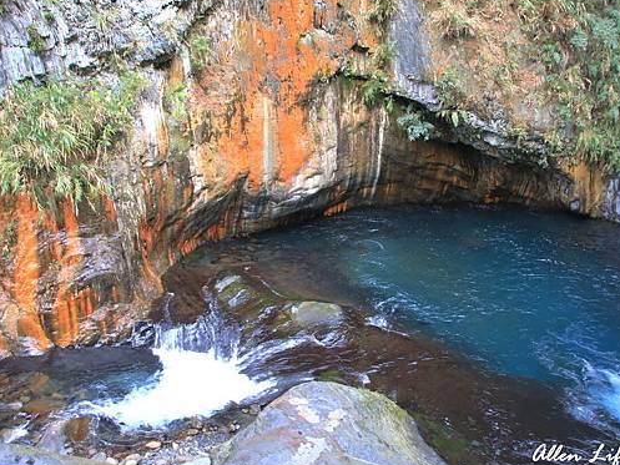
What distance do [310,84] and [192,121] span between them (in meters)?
2.26

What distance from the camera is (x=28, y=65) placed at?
22.6 ft

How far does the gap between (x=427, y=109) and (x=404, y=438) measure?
22.5ft

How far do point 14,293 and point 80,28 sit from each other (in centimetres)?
356

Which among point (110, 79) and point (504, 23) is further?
point (504, 23)

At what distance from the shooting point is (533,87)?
10.3 metres

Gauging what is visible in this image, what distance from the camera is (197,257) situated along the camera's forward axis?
29.8ft

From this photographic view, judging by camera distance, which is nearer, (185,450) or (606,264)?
(185,450)

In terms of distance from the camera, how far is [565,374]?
641 centimetres

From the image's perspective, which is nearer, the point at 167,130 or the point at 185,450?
the point at 185,450

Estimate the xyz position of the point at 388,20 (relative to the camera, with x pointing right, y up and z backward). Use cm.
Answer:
(141, 380, -980)

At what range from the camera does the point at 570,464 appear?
4.96 metres

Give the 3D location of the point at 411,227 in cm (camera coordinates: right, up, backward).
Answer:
(199, 10, -1075)

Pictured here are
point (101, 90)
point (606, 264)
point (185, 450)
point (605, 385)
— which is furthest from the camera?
point (606, 264)

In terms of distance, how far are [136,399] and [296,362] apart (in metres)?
1.82

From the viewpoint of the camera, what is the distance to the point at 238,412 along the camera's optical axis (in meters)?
5.89

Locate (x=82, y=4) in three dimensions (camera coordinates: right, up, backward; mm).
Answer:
(-3031, 3053, -7479)

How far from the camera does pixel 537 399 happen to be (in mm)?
5924

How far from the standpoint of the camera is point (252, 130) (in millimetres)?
9122

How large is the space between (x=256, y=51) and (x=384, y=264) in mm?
4082

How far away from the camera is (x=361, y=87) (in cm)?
1000

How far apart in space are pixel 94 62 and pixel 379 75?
4798 millimetres

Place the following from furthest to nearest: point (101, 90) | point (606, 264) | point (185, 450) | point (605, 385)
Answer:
point (606, 264), point (101, 90), point (605, 385), point (185, 450)
